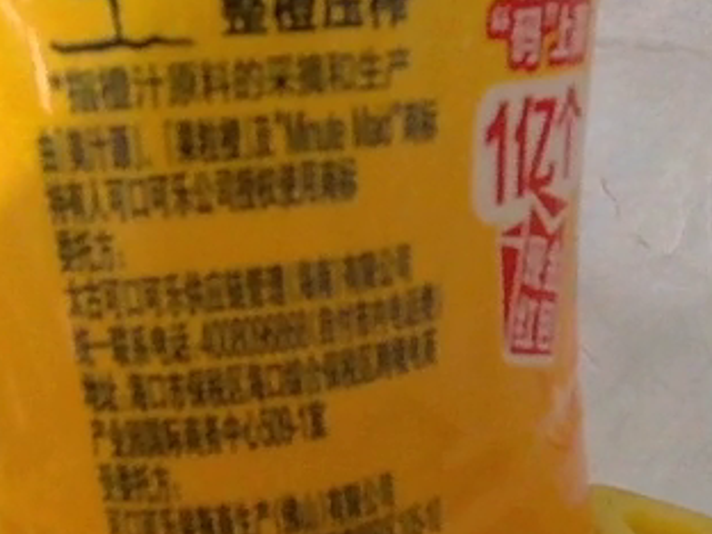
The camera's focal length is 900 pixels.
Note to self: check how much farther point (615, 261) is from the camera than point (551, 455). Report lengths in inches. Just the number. 12.8
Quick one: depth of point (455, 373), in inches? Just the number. 2.4
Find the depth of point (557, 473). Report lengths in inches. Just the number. 2.7
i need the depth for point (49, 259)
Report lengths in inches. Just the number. 2.0
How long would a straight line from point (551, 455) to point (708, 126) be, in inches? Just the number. 14.6
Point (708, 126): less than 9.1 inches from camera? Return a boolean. false
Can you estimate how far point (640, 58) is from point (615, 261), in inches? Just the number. 4.7
